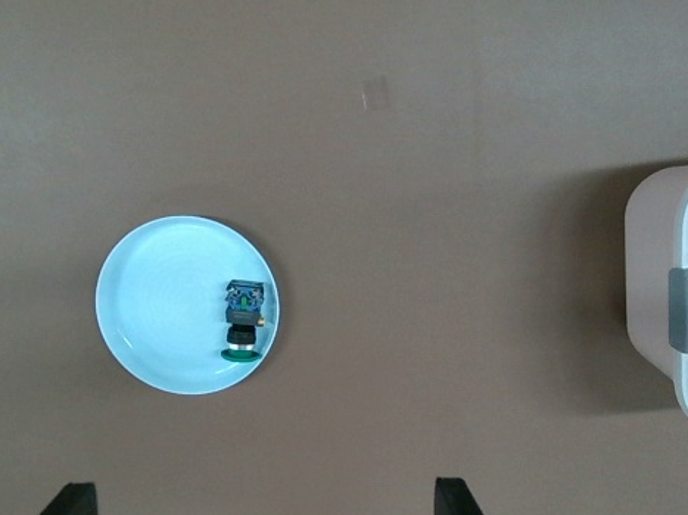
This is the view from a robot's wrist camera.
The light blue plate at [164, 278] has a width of 18.2 centimetres.
